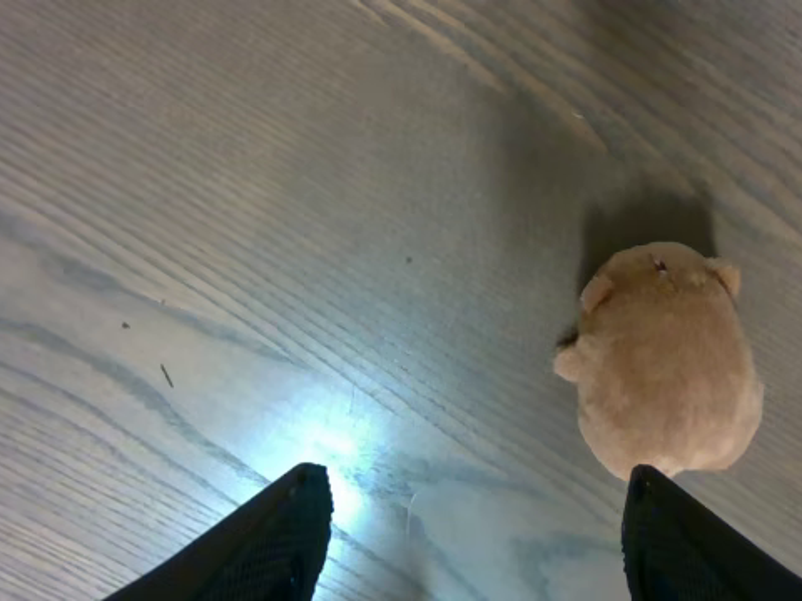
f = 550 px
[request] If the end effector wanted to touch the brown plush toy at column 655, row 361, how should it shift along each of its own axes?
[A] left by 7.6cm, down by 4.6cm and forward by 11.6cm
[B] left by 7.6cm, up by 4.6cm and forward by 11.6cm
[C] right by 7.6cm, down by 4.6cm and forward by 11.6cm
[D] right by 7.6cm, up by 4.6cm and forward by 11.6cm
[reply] [C] right by 7.6cm, down by 4.6cm and forward by 11.6cm
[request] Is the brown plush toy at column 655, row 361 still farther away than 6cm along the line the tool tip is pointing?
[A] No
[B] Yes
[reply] [B] Yes
